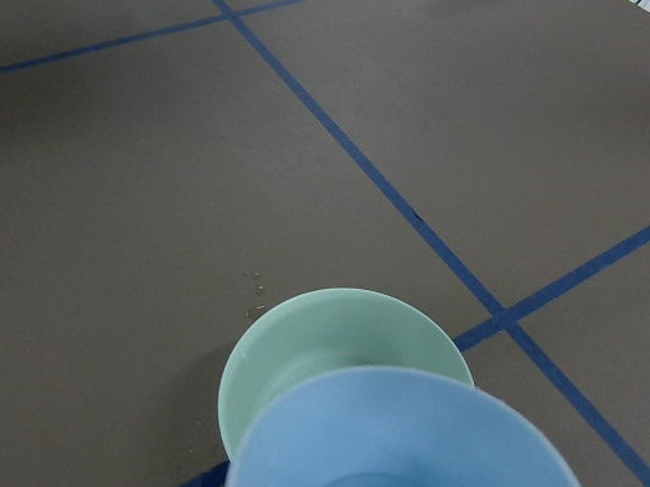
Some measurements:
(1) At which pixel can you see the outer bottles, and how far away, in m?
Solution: not in this picture
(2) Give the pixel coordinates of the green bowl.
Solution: [309, 346]
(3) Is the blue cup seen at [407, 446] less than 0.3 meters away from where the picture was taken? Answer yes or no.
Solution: yes
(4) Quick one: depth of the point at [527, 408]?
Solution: 0.312 meters
